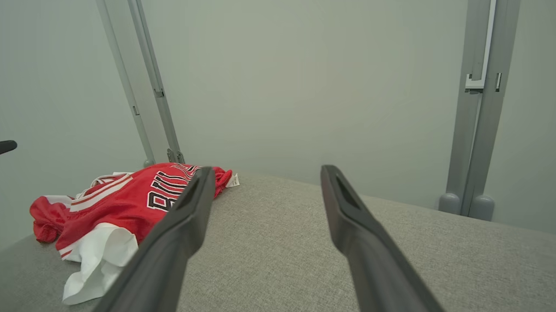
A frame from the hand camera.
Estimate the distance from the camera to point (476, 122). [metres] 0.509 metres
Which one is less deep in the scene, point (445, 235) or point (213, 10)? Point (445, 235)
Find the depth of the garment at (123, 207). [metres] 0.311 metres
checking depth order, point (530, 217) or point (544, 89) nearer the camera? Point (544, 89)
what depth is point (158, 144) at
[metres] 0.925 metres
Point (154, 189): less than 0.27 metres from camera? Yes or no? No
